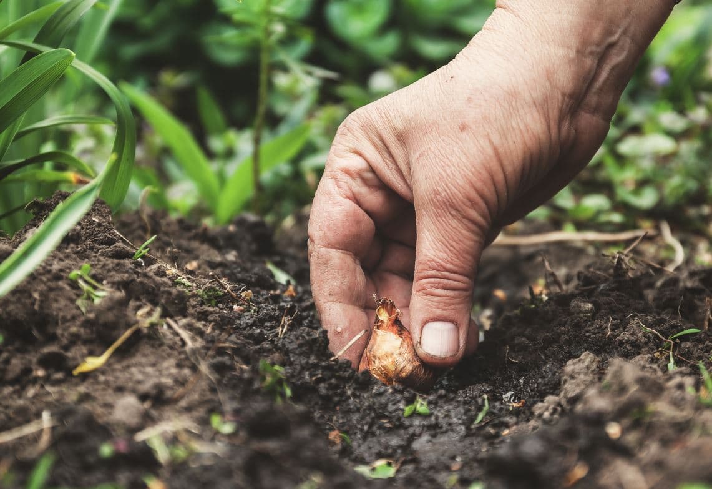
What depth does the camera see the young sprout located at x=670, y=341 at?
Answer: 31.8 cm
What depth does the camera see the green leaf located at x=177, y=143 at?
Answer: 48.0 cm
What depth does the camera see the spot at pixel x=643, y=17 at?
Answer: 33.0 cm
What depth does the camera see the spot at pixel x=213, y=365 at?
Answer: 28.4 cm
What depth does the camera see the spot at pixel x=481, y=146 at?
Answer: 31.6 cm
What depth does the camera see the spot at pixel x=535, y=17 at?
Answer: 32.4 cm
